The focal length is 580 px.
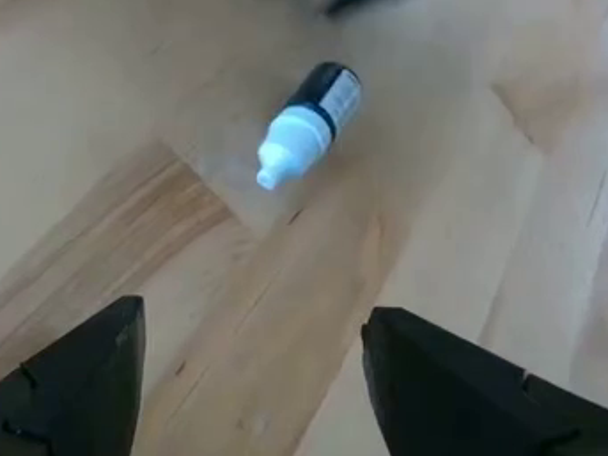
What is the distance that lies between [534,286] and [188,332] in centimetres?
16.7

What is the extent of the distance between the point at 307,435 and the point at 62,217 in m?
0.091

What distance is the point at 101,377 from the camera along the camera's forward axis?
71 millimetres

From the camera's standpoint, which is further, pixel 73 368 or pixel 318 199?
pixel 318 199

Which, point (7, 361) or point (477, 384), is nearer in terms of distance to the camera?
point (477, 384)

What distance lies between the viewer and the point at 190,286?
15.3cm

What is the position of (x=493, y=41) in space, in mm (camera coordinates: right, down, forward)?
(90, -91, 297)

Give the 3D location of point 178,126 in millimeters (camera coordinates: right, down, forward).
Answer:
(-37, -29, 164)

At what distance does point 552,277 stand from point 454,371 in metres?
0.209

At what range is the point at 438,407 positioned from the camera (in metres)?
0.084

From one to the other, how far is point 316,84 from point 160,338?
3.70 inches

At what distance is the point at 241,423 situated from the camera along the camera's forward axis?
15.2 cm

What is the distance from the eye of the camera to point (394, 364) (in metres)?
0.096

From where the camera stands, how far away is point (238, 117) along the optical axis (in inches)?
7.07

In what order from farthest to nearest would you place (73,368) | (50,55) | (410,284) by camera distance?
(410,284) → (50,55) → (73,368)

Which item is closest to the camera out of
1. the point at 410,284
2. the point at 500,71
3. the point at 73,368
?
the point at 73,368

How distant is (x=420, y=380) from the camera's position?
88mm

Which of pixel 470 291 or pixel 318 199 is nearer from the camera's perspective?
pixel 318 199

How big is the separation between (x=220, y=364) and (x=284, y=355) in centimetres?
2.2

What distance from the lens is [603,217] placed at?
0.318 metres

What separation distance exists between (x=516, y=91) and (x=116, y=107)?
0.214 meters

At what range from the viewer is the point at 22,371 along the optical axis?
0.222 feet

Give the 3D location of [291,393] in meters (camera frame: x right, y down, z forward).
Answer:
(-0.004, 0.047, 0.165)
